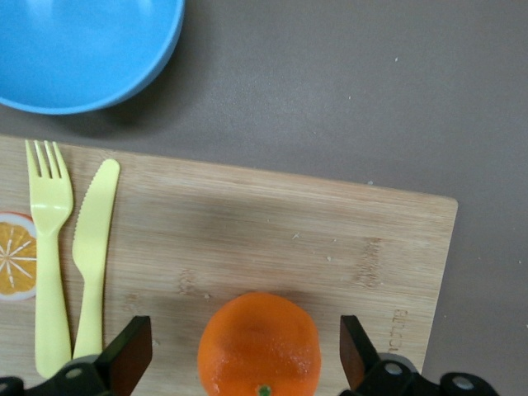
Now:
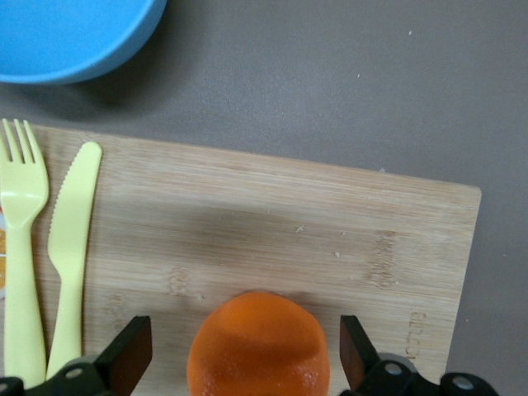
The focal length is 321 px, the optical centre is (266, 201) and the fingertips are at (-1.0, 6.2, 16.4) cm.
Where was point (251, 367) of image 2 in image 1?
[253, 357]
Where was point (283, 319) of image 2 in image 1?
[280, 315]
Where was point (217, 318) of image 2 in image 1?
[223, 314]
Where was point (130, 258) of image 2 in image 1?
[145, 262]
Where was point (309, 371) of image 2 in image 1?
[303, 361]
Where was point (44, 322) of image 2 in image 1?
[70, 318]
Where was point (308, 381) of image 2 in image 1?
[302, 369]
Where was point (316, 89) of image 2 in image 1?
[311, 110]
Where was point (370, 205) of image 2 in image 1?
[359, 215]
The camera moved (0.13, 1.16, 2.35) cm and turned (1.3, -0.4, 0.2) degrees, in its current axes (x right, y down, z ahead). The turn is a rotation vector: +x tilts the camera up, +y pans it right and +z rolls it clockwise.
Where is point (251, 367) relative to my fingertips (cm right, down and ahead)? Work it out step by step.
In image 1: (253, 357)
Lens distortion: small
With the camera's turn undone = (253, 357) rotated by (-1.3, 0.4, -0.2) degrees = (256, 366)
Disparity in x = 256 - 251 = 5 px, too small to triangulate
Depth by eye ≈ 14.5 cm
Right of the camera = (x - centre x) · depth / focal length = (251 - 266) · 14.5 / 321 = -0.7 cm
Down from the camera = (y - centre y) · depth / focal length = (367 - 201) · 14.5 / 321 = 7.5 cm
Offset = (right, down, depth) - fingertips = (-0.7, 7.5, 14.5) - (-1.0, 6.2, 16.4) = (0.3, 1.3, -1.9) cm
Between the fingers? maybe
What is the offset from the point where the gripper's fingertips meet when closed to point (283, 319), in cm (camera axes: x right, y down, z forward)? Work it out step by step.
In image 1: (280, 315)
Lens distortion: small
With the camera's turn undone = (280, 315) rotated by (-1.3, 0.4, -0.2) degrees = (283, 323)
Disparity in y = 323 - 319 = 4 px, too small to triangulate
Depth by eye ≈ 16.4 cm
Right of the camera = (x - centre x) · depth / focal length = (283 - 266) · 16.4 / 321 = 0.9 cm
Down from the camera = (y - centre y) · depth / focal length = (319 - 201) · 16.4 / 321 = 6.0 cm
Offset = (right, down, depth) - fingertips = (0.9, 6.0, 16.4) - (-1.0, 6.2, 16.4) = (1.9, -0.2, 0.0) cm
Between the fingers? yes
